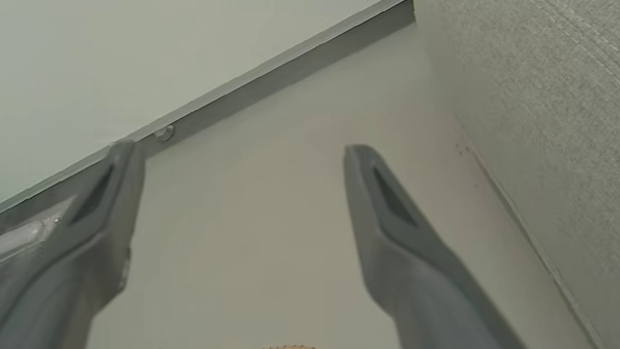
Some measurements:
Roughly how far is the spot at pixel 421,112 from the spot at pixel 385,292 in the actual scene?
About 627 mm.
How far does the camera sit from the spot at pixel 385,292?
About 90 mm.
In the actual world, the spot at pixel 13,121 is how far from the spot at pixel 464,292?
About 851 mm.
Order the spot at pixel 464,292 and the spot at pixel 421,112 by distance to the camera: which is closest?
The spot at pixel 464,292.
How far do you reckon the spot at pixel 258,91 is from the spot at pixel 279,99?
About 55 mm.
